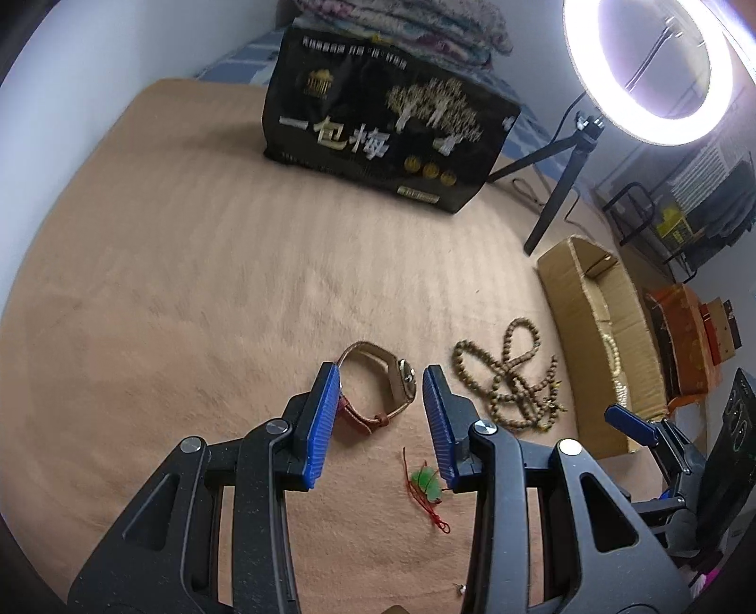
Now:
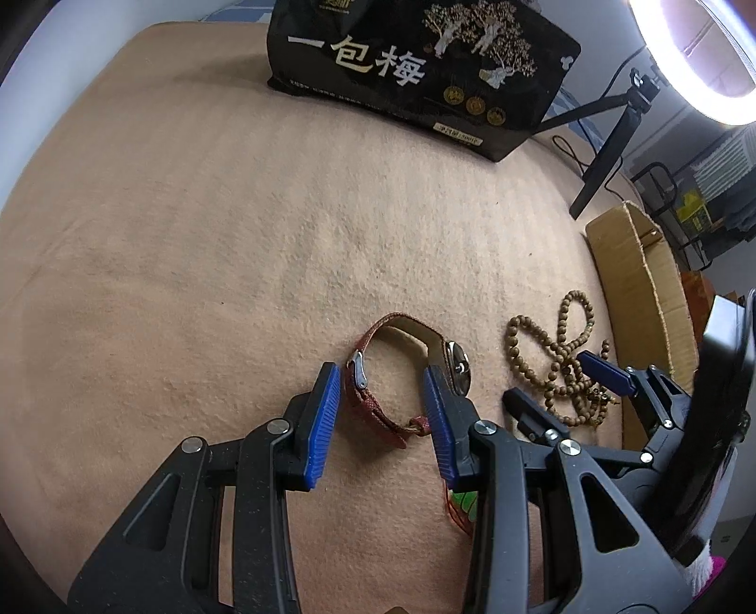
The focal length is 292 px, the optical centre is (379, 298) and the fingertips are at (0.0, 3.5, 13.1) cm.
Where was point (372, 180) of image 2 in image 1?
[346, 240]
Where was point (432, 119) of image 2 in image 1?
[396, 183]
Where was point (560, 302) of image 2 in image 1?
[506, 329]
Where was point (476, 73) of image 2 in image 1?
[430, 144]
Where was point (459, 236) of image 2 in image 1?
[415, 282]
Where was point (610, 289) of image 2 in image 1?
[559, 313]
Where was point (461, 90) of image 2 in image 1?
[419, 158]
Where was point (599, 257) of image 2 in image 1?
[549, 286]
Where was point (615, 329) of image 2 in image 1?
[566, 347]
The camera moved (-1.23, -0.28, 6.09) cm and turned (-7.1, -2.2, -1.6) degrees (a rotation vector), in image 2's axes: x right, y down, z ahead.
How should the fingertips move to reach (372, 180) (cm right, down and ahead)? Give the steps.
Match in image 1: (346, 240)
Lens distortion: too large to triangulate
Estimated depth ≈ 18.3 cm
Right of the camera ≈ -0.5 cm
Down from the camera ≈ -7.8 cm
Offset = (right, down, depth) - fingertips = (-0.5, -7.8, 18.3) - (0.0, 3.5, 13.1) = (-0.5, -11.3, 5.2) cm
Between the fingers? no
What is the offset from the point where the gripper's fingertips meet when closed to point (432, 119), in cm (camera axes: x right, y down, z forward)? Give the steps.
Match in image 1: (396, 183)
Lens distortion: too large to triangulate
Estimated depth ≈ 20.8 cm
Right of the camera ≈ 4.5 cm
Down from the camera ≈ -14.9 cm
Offset = (right, down, depth) - fingertips = (4.5, -14.9, 20.8) - (0.0, 3.5, 13.1) = (4.5, -18.4, 7.7) cm
Between the fingers? no
